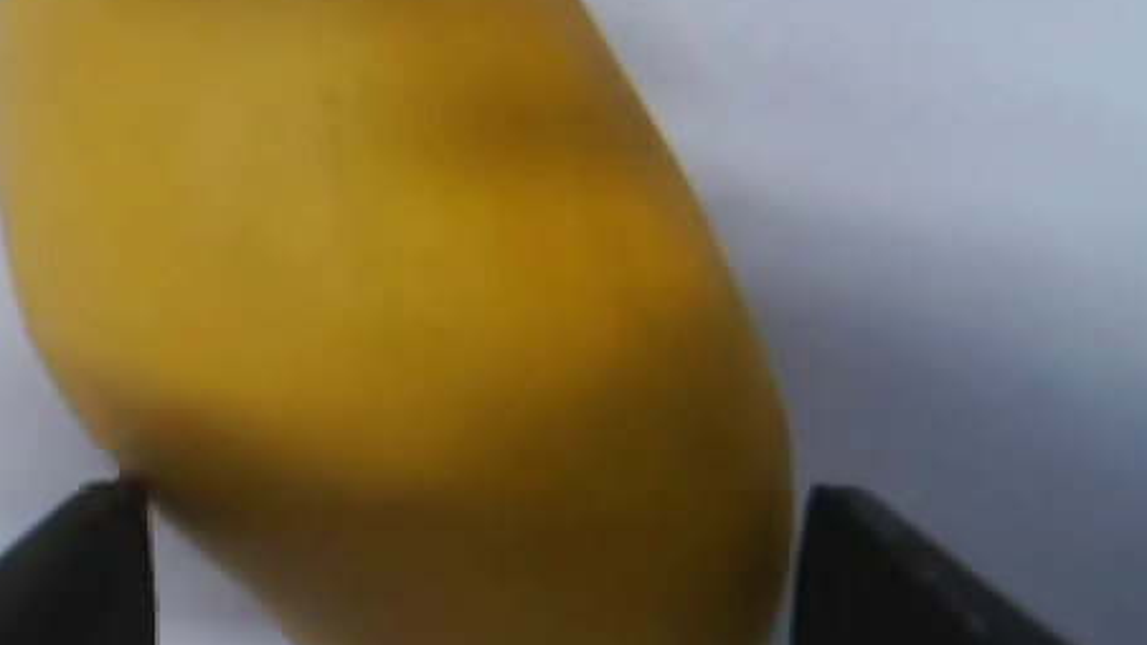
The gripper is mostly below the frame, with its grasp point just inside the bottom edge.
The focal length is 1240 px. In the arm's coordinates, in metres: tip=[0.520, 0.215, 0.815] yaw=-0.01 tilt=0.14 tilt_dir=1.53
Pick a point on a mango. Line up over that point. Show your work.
Mango: pixel (430, 351)
Where the gripper would land: (473, 611)
Offset right in the picture: about -0.003 m
Offset up in the picture: about 0.031 m
Picture right, in the arm's axes = (cos(yaw), sin(yaw)) = (cos(-0.01), sin(-0.01)) = (1.000, -0.010)
Picture up, in the arm's axes = (-sin(yaw), cos(yaw)) = (0.010, 1.000)
Move = offset right * picture right + offset up * picture up = -0.003 * (1.000, -0.010) + 0.031 * (0.010, 1.000) = (-0.003, 0.031) m
Target = tip + move = (0.520, 0.215) + (-0.003, 0.031) = (0.517, 0.246) m
Length of the move = sqrt((-0.003)^2 + 0.031^2) = 0.031 m
Already lined up (within 0.02 m)? 0.031 >= 0.02, so no
